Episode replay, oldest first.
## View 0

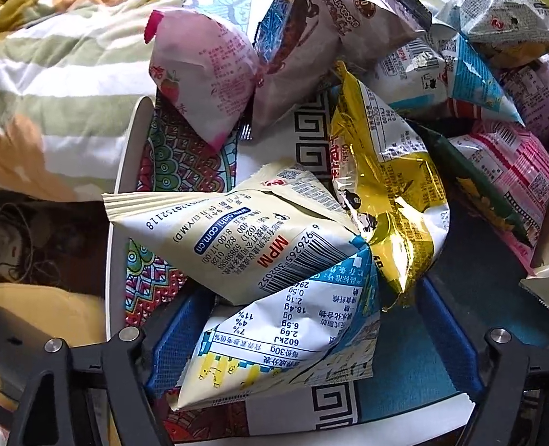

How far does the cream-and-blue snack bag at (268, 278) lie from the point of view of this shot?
9.0 centimeters

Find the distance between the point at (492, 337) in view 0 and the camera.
6.1 centimeters

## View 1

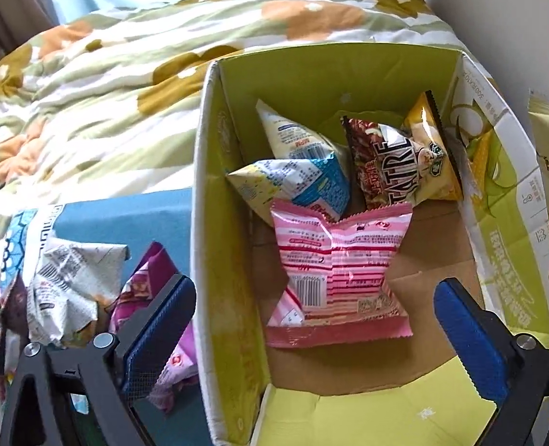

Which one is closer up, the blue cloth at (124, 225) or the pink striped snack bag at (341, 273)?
the pink striped snack bag

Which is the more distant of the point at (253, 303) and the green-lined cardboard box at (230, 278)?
the point at (253, 303)

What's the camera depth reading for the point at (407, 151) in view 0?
11.4 centimeters

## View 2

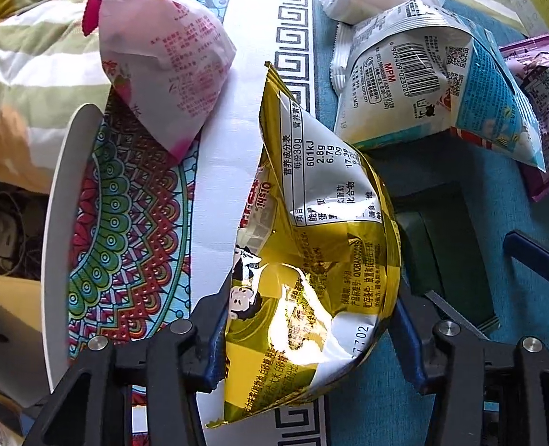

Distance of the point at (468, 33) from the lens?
9.5 centimeters

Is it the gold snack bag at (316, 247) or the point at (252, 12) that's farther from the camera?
the point at (252, 12)

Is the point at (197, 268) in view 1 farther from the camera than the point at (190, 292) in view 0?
yes

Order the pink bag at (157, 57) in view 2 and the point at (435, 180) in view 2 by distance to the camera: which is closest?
the pink bag at (157, 57) in view 2

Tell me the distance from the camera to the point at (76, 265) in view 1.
18.8 centimeters

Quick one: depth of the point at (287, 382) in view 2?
7.6 centimeters

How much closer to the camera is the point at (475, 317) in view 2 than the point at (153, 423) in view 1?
9.1 centimeters

